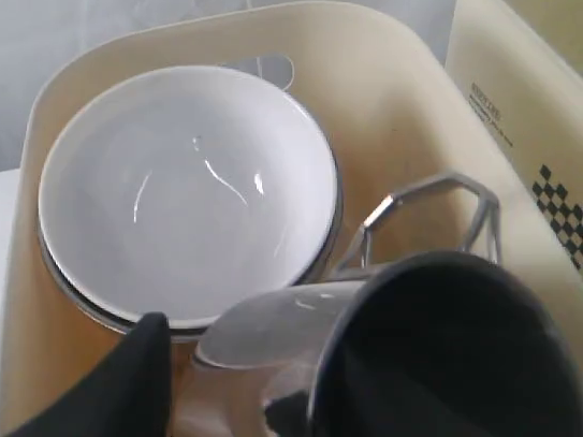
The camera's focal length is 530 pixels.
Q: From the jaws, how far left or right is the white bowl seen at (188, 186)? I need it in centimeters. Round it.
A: 2 cm left
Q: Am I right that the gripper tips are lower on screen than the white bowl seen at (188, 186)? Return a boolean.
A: True
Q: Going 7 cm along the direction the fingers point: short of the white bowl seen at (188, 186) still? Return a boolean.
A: True
